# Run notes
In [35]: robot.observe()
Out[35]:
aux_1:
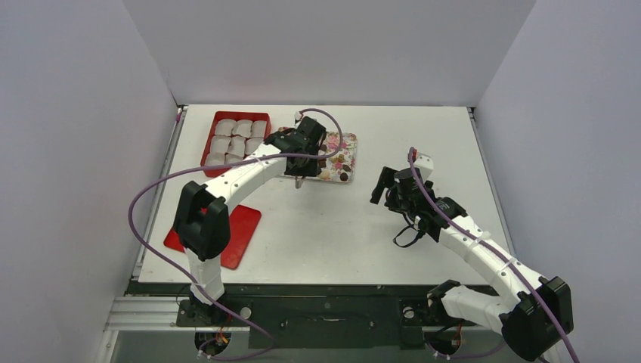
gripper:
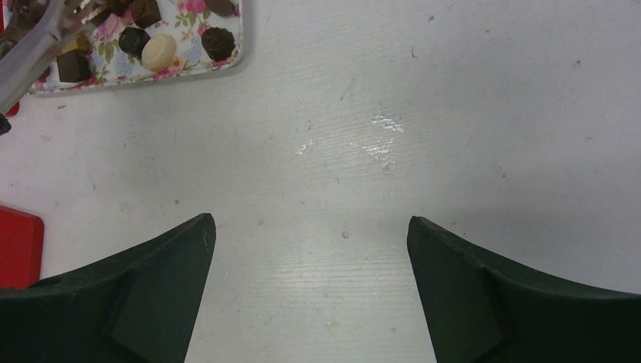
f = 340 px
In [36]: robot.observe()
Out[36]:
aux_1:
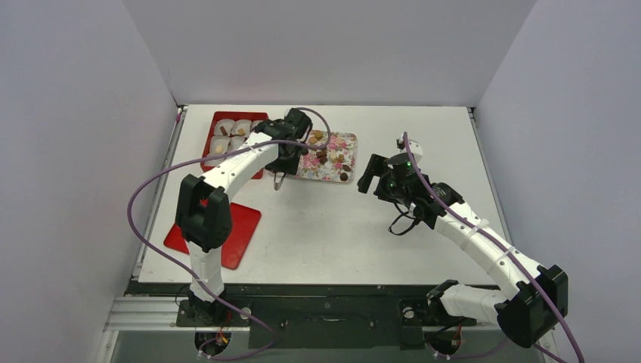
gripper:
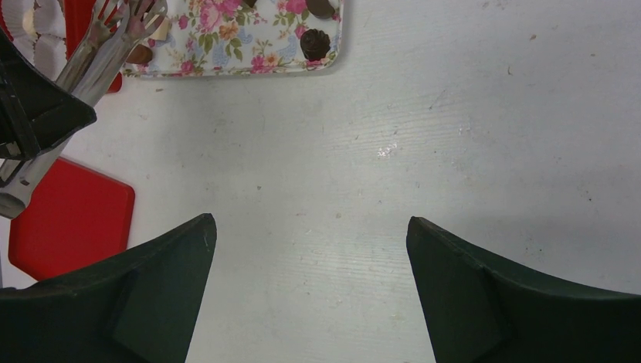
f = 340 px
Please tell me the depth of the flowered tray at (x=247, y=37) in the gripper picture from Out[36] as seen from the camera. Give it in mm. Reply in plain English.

The camera is 355 millimeters from the flowered tray at (x=247, y=37) in the gripper picture from Out[36].

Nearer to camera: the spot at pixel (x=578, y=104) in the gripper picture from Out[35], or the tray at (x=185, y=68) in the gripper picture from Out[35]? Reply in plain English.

The spot at pixel (x=578, y=104) in the gripper picture from Out[35] sits closer.

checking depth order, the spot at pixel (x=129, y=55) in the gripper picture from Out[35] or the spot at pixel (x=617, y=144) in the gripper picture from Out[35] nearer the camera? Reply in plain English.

That would be the spot at pixel (x=617, y=144) in the gripper picture from Out[35].

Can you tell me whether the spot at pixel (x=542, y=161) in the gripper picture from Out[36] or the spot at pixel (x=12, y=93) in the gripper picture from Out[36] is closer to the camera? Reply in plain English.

Should be the spot at pixel (x=12, y=93) in the gripper picture from Out[36].

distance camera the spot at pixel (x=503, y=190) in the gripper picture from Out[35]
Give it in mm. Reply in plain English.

I'd say 248 millimeters.

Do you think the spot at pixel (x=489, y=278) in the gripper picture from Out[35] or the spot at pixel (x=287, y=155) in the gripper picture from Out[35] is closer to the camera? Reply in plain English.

Looks like the spot at pixel (x=489, y=278) in the gripper picture from Out[35].

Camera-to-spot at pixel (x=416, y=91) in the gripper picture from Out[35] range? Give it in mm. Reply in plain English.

Roughly 263 millimeters.

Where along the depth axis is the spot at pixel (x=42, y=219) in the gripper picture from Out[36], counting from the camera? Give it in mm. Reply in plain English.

The camera is 513 millimeters from the spot at pixel (x=42, y=219) in the gripper picture from Out[36].

